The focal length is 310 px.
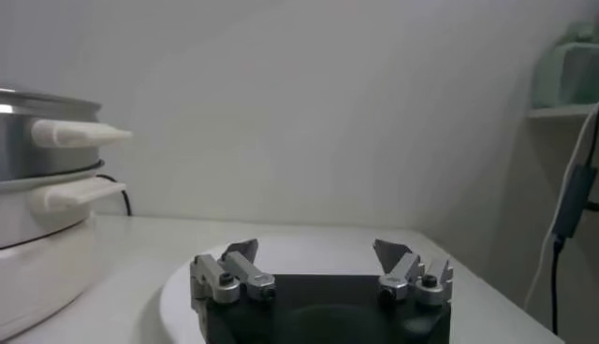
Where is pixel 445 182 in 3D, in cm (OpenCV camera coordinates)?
(32.2, 2.1, 69.2)

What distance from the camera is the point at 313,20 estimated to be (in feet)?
2.024

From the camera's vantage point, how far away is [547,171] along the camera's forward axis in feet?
2.331

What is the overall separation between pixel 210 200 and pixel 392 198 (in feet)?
1.321

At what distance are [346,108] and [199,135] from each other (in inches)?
12.34

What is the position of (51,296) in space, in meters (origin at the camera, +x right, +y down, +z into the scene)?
(-0.246, 0.120, 0.296)

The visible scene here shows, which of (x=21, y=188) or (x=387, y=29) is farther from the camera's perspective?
(x=387, y=29)

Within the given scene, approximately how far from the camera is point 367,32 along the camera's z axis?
0.627 meters

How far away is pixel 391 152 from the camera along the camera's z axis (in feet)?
2.203

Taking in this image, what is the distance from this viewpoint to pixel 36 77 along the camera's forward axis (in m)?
0.611

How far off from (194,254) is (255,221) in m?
0.203

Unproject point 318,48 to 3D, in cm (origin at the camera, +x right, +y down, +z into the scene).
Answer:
(3.2, -25.6, 62.6)

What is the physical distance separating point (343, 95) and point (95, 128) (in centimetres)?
46.7

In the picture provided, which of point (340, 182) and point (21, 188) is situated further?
point (340, 182)

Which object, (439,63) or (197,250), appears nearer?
(197,250)

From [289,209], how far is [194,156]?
0.233 meters

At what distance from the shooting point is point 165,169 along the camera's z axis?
0.645 m

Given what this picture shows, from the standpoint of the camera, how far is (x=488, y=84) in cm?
66.4

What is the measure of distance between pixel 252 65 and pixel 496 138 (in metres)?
0.562

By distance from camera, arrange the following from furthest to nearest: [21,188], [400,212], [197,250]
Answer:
[400,212]
[197,250]
[21,188]

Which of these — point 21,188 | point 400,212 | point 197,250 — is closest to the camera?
point 21,188

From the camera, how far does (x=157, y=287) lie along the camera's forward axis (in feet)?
1.251

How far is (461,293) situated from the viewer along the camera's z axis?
42.8cm
